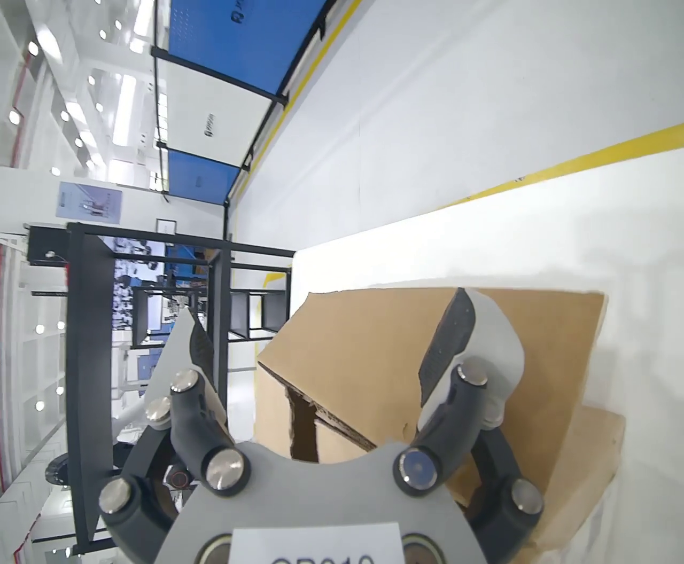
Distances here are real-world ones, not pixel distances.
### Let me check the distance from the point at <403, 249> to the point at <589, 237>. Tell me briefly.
Looks like 18.9 centimetres.

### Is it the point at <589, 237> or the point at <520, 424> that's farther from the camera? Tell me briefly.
The point at <589, 237>, it's more distant.

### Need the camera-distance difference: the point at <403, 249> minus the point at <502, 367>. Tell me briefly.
Roughly 26.6 centimetres farther from the camera.

